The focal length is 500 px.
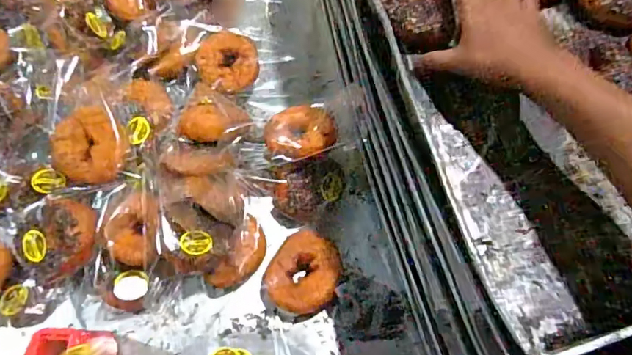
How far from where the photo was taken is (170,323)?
0.657m

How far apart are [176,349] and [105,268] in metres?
0.136

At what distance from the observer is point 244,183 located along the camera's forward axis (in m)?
0.682

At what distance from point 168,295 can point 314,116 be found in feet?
1.003

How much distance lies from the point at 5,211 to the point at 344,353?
0.483 meters

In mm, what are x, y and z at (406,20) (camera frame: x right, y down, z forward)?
(96, -169, 537)

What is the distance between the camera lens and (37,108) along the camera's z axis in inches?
26.97

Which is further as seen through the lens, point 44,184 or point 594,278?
point 44,184

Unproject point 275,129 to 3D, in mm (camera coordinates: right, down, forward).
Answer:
(-57, -67, 698)

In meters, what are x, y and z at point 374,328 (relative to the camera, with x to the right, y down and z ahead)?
(0.074, 0.192, 0.654)

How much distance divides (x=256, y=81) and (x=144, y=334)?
1.328ft

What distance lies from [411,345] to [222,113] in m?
0.379

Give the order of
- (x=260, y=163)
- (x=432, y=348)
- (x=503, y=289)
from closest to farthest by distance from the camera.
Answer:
1. (x=503, y=289)
2. (x=432, y=348)
3. (x=260, y=163)

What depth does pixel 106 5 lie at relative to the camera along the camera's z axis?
0.794 meters

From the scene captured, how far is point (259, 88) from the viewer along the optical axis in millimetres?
799

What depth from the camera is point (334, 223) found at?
2.291 ft

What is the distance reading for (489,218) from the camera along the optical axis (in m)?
0.482

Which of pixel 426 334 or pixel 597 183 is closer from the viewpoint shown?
pixel 597 183

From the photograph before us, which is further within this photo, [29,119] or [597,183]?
[29,119]

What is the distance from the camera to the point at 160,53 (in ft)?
2.537

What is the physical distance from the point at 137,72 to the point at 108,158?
0.543ft

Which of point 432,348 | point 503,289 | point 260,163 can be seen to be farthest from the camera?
point 260,163

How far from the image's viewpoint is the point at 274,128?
699 mm
